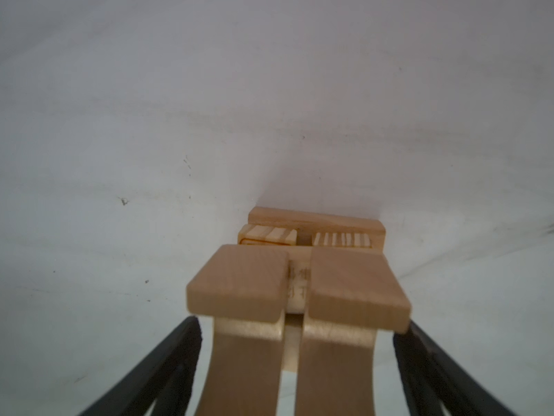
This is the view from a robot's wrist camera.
Gripper needs to face the wood block at (356, 292). What's the shift across and up/down? 0.019 m right, then 0.032 m up
